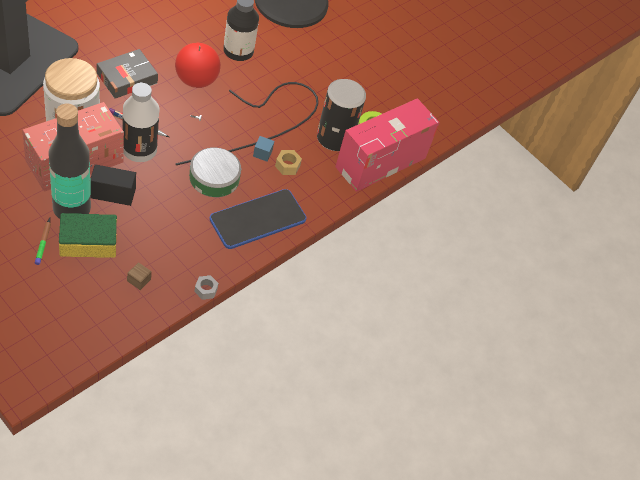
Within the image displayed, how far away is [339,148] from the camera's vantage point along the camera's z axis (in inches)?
71.24

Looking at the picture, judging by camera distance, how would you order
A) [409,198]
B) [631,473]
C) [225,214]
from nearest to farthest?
[225,214] < [631,473] < [409,198]

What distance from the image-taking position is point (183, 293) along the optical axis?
5.258 ft

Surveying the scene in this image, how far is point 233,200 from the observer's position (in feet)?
5.65

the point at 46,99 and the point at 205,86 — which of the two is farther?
the point at 205,86

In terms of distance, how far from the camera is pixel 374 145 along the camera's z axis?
1.71m

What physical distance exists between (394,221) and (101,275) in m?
1.14

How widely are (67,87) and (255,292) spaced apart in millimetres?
880

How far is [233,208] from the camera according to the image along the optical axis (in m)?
1.70

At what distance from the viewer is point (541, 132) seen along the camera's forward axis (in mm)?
2745

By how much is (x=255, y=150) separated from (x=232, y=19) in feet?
0.83

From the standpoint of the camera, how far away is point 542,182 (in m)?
2.76

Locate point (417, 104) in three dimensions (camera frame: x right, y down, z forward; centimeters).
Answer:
(16.8, -23.4, 177.9)

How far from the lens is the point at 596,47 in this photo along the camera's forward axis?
2.09 meters

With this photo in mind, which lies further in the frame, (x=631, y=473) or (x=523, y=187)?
(x=523, y=187)

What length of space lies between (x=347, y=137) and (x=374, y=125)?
0.05 m

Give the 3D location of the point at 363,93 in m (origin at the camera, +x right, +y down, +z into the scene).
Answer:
(0.074, -0.248, 1.742)
